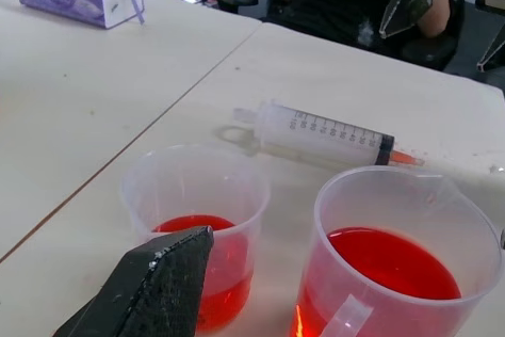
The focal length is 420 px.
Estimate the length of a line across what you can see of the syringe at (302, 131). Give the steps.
Real span ≈ 16.5 cm
Opposite edges: (235, 118), (393, 149)
Span in the image = √((393 − 235)² + (149 − 118)²) = 161 px
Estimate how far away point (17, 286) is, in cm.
24.8
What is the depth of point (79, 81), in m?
0.431
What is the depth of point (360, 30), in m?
1.023
